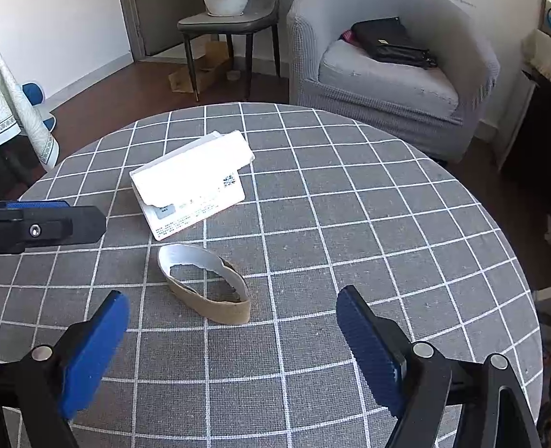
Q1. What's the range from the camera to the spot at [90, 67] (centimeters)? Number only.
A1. 163.7

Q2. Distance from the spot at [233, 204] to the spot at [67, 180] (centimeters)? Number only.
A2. 17.5

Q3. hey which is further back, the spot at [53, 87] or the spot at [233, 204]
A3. spot at [53, 87]

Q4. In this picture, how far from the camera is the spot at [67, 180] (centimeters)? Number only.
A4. 24.1

